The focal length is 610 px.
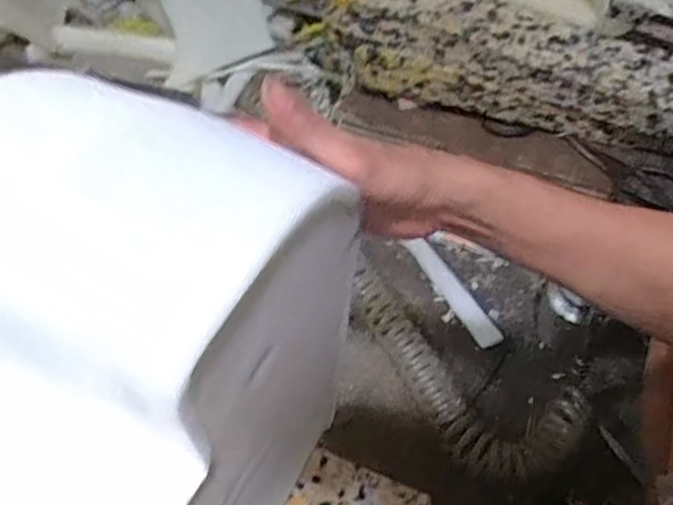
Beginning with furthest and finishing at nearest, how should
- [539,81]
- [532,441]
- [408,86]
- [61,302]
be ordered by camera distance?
[408,86] > [539,81] > [532,441] > [61,302]

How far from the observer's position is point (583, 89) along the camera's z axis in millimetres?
786

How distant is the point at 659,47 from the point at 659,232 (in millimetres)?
539

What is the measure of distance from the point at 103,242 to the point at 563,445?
1.987 ft

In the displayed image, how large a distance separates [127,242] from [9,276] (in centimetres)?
5.6

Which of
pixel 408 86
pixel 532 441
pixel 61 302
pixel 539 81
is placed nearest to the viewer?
pixel 61 302

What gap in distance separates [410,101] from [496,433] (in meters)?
0.490

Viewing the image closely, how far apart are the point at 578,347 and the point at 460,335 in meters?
0.173

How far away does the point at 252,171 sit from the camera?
355 millimetres

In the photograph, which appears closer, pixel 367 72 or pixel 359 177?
pixel 359 177

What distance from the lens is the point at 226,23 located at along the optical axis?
4.271 feet

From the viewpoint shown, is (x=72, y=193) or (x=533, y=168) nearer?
(x=72, y=193)

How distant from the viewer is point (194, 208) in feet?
1.173

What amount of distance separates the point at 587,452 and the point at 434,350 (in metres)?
0.256

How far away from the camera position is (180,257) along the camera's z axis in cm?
35.5

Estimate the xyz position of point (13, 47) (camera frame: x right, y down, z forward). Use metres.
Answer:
(-0.636, -0.398, 1.423)

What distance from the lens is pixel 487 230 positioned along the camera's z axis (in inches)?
14.84

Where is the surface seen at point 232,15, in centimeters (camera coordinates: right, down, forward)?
(-18.5, -44.4, 129.0)

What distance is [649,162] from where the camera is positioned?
847 millimetres

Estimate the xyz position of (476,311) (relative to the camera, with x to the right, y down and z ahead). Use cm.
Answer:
(21.3, 9.1, 89.1)

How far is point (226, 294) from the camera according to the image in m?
0.356

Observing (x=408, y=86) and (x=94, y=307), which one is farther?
(x=408, y=86)

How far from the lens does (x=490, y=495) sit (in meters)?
0.735
